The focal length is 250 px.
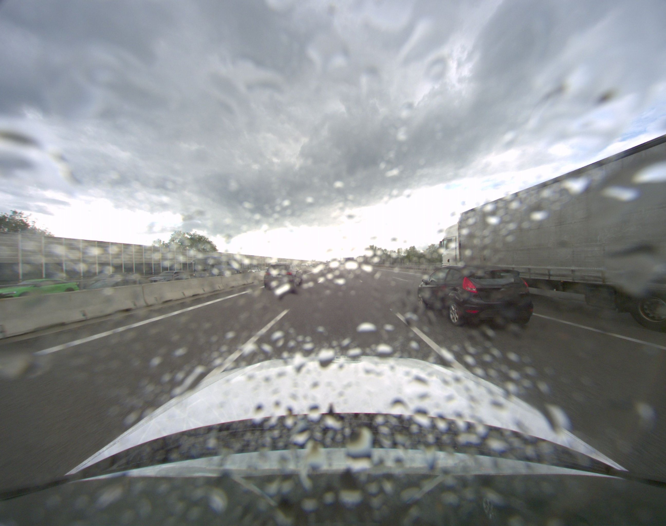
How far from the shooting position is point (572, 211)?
6953 mm

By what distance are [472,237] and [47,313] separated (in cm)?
1512

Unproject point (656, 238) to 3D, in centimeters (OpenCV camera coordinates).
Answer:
(651, -47, 508)

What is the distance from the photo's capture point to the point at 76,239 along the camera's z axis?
1253 inches

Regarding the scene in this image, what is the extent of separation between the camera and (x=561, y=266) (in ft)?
24.0

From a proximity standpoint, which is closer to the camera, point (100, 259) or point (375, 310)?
point (375, 310)

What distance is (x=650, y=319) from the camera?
598 cm

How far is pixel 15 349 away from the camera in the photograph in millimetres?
4648

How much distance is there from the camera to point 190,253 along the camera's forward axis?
182ft

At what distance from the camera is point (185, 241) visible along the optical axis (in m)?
77.2

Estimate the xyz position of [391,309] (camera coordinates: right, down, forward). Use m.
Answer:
(1.73, 1.52, 8.06)

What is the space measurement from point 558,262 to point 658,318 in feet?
7.35

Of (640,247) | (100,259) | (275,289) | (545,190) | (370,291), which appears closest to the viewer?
(640,247)

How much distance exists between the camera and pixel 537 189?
8.18 meters

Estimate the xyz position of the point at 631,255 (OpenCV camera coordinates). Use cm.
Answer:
(652, -14, 553)

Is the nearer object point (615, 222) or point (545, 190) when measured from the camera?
point (615, 222)

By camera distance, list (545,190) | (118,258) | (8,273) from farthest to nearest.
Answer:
(118,258), (8,273), (545,190)

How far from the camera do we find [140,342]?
4.99m

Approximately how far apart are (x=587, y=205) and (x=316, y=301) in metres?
8.69

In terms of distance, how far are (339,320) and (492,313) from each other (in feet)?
11.4

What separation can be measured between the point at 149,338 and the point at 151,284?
217 inches

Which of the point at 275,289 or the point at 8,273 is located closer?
the point at 275,289

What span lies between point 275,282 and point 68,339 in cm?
789
